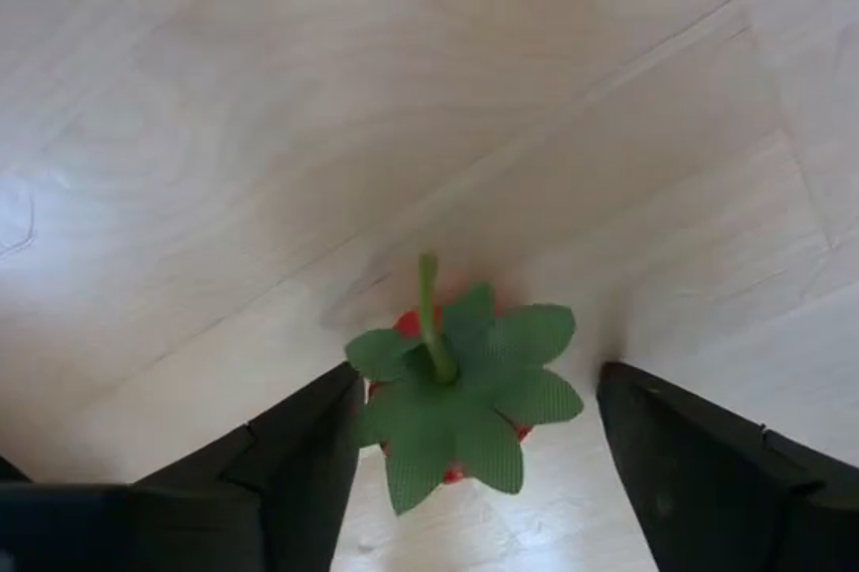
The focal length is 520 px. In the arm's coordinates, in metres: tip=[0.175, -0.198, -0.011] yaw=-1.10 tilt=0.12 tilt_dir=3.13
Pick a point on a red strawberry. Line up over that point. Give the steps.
Red strawberry: pixel (450, 396)
Going straight down, the gripper lands at: (471, 381)
Offset right in the picture ≈ -0.004 m
Offset up in the picture ≈ 0.003 m
Picture right, in the arm's axes = (cos(yaw), sin(yaw)) = (cos(-1.10), sin(-1.10)) = (0.454, -0.891)
Picture up, in the arm's axes = (-sin(yaw), cos(yaw)) = (0.891, 0.454)
Move = offset right * picture right + offset up * picture up = -0.004 * (0.454, -0.891) + 0.003 * (0.891, 0.454) = (0.001, 0.005) m
New position = tip + move = (0.175, -0.198) + (0.001, 0.005) = (0.176, -0.193) m
Length of the move = sqrt(0.001^2 + 0.005^2) = 0.005 m
Lined up before moving (within 0.02 m)? 0.005 < 0.02, so yes
